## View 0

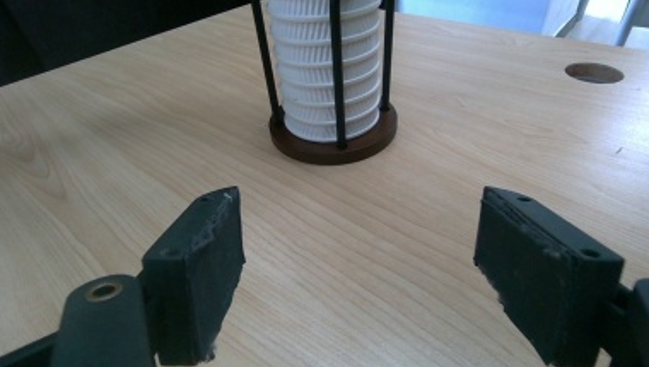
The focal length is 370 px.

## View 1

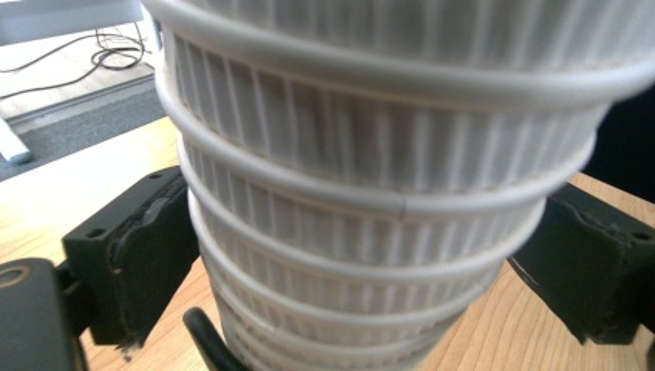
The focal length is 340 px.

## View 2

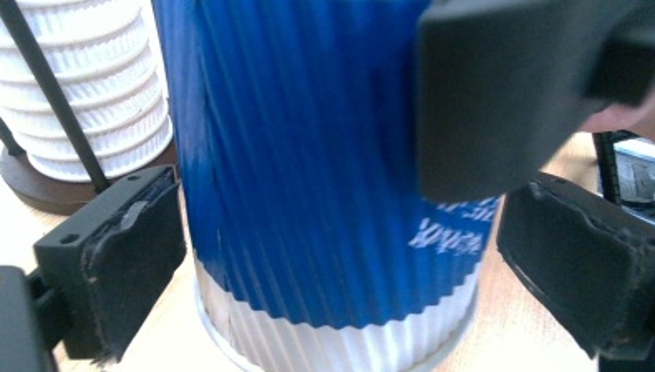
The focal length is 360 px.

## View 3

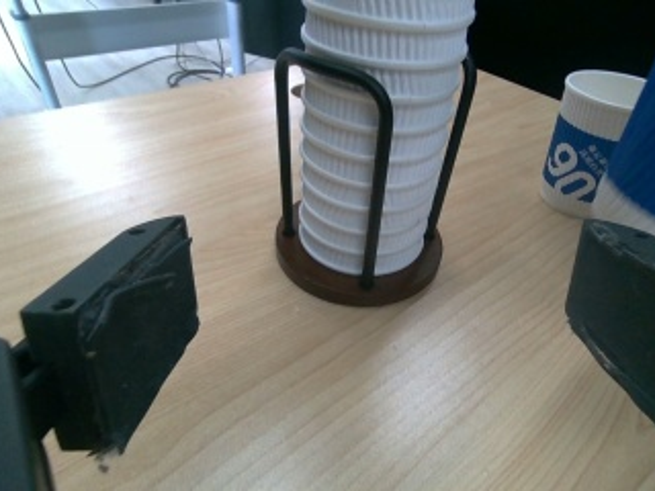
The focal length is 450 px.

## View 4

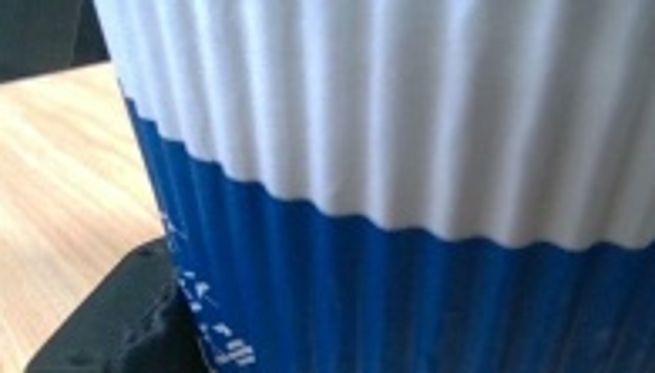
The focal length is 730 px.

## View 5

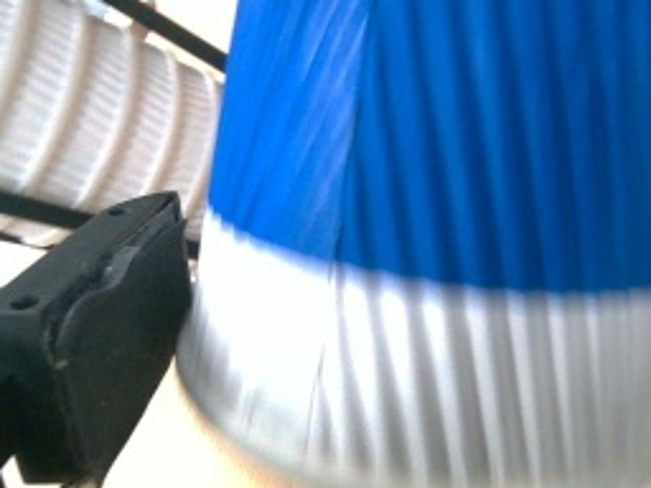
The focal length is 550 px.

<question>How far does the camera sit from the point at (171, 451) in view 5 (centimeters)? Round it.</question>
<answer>26 centimetres.</answer>
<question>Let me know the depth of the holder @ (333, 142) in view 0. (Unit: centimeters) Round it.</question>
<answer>28 centimetres.</answer>
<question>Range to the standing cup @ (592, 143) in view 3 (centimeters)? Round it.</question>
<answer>30 centimetres.</answer>
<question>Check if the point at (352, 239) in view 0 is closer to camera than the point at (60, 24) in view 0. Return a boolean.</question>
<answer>True</answer>
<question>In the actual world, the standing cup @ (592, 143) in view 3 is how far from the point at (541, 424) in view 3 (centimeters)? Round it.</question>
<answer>20 centimetres.</answer>
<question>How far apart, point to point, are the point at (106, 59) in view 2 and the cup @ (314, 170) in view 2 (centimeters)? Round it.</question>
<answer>15 centimetres.</answer>
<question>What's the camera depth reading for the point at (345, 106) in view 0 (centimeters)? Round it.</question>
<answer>25 centimetres.</answer>
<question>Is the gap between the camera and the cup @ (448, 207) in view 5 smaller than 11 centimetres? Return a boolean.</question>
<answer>True</answer>
